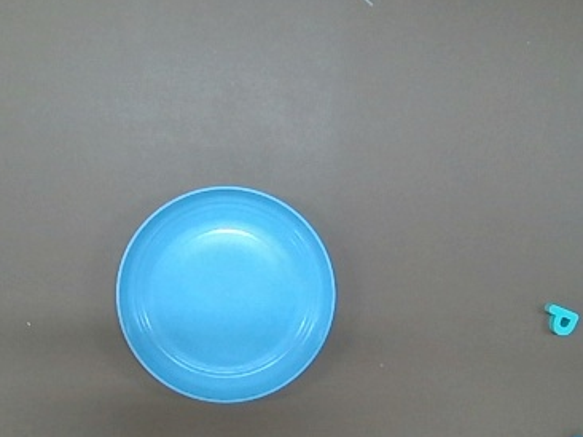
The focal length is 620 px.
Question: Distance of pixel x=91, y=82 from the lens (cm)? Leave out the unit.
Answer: 55.5

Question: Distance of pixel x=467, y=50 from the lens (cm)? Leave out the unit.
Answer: 59.6

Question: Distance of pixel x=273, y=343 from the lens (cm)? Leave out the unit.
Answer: 57.5

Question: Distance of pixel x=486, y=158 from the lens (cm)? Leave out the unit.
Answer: 60.2

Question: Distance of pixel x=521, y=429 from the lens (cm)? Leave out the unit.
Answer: 61.6

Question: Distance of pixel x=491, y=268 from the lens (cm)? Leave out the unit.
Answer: 60.6

